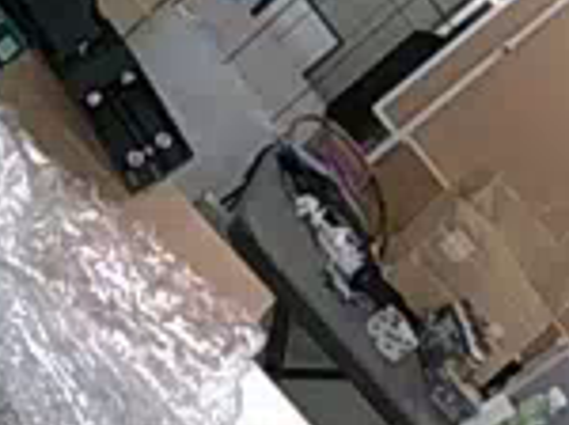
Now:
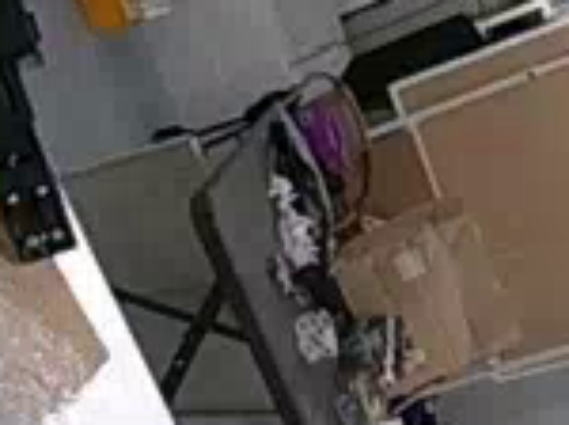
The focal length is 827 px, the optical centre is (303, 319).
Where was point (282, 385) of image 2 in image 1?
[377, 389]
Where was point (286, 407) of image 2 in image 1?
[390, 411]
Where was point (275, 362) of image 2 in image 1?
[360, 366]
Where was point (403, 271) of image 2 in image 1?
[453, 254]
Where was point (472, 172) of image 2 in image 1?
[479, 161]
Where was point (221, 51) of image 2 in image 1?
[204, 129]
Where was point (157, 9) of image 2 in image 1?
hidden
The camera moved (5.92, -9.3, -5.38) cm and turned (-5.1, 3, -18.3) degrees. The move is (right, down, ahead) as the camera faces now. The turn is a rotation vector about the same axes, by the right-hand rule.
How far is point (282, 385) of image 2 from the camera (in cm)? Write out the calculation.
In image 1: (377, 389)
Lens distortion: small
With the camera's turn undone = (377, 389) rotated by (5.1, -3, 18.3) degrees = (320, 329)
Shift in y = 329 - 385 = -56 px
Pixels from centre = 329 - 319 = 10 px
Depth = (focal length × move down - pixels from centre × move ahead) / shift = (827 × (-9.3) - 10 × (-5.38)) / (-56) = (-7691.1 - (-53.8)) / (-56) = -7637.3 / (-56) = 136.4 cm
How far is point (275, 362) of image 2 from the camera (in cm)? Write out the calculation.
In image 1: (360, 366)
Lens distortion: small
With the camera's turn undone = (360, 366) rotated by (5.1, -3, 18.3) degrees = (311, 302)
Shift in y = 302 - 362 = -60 px
Pixels from centre = 302 - 319 = -17 px
Depth = (focal length × move down - pixels from centre × move ahead) / shift = (827 × (-9.3) - (-17) × (-5.38)) / (-60) = (-7691.1 - 91.46) / (-60) = -7782.56 / (-60) = 129.7 cm
